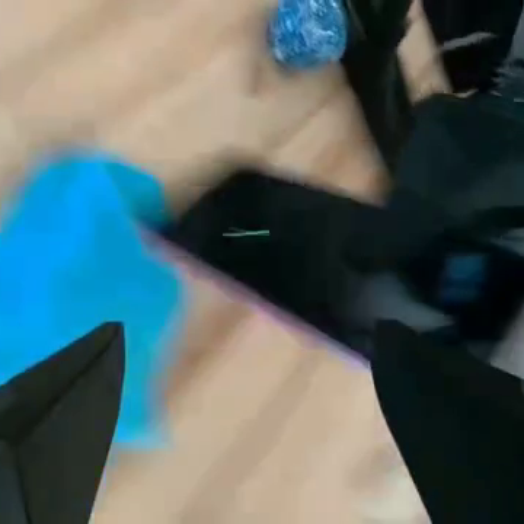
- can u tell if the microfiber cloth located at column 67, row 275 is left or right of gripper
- left
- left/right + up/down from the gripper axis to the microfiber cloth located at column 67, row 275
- left: 9.6 cm, down: 4.8 cm
